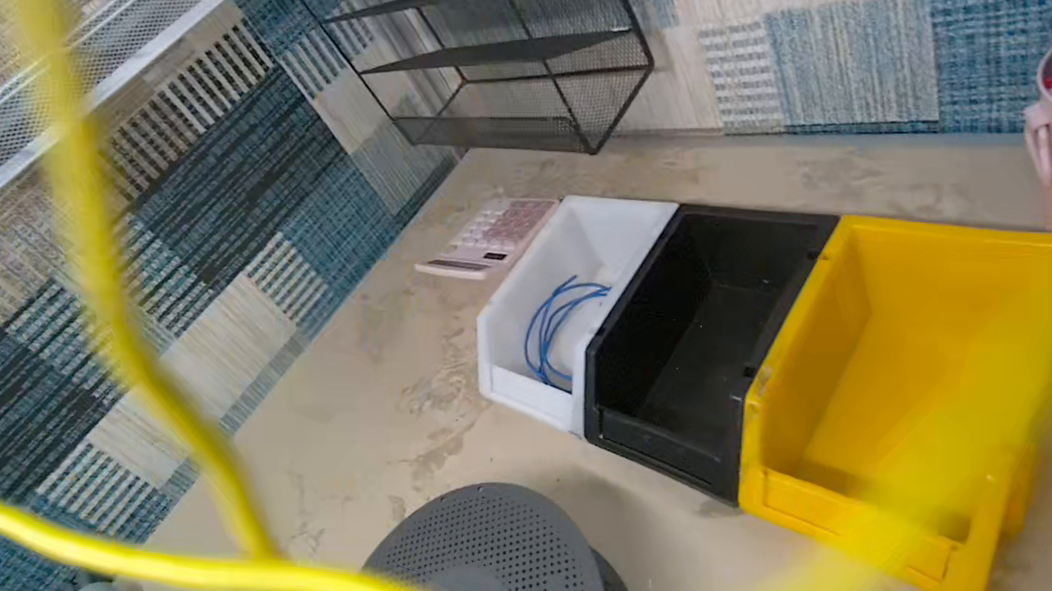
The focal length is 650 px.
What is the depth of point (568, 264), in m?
0.59
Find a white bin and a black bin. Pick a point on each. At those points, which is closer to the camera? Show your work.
White bin: at (596, 239), depth ≈ 59.6 cm
Black bin: at (678, 347), depth ≈ 51.5 cm
Depths: 51.5 < 59.6
Answer: black bin
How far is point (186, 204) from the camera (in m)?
0.79
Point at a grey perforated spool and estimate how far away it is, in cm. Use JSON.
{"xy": [487, 542], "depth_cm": 41.2}
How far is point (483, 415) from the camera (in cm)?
58.7
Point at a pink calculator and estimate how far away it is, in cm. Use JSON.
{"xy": [506, 224], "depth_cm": 73.2}
